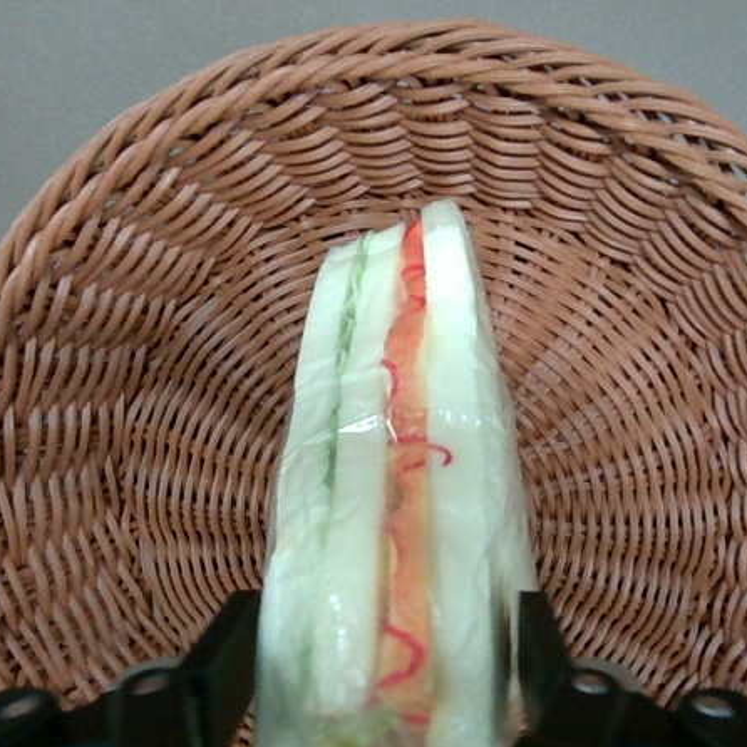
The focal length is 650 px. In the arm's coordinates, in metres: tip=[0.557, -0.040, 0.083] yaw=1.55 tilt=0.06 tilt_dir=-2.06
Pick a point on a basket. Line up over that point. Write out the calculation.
Basket: at (705, 335)
Going straight down, the gripper lands at: (393, 618)
Error right in the image: about 0.096 m
Error up in the image: about 0.068 m
Image right, in the arm's axes = (cos(yaw), sin(yaw)) = (cos(1.55), sin(1.55)) = (0.021, 1.000)
Image up, in the arm's axes = (-sin(yaw), cos(yaw)) = (-1.000, 0.021)
Move = error right * image right + error up * image up = 0.096 * (0.021, 1.000) + 0.068 * (-1.000, 0.021) = (-0.066, 0.097) m
New position = tip + move = (0.557, -0.040) + (-0.066, 0.097) = (0.491, 0.057) m
Distance to move = sqrt((-0.066)^2 + 0.097^2) = 0.117 m
Lined up to begin with (within 0.02 m)? 0.117 >= 0.02, so no
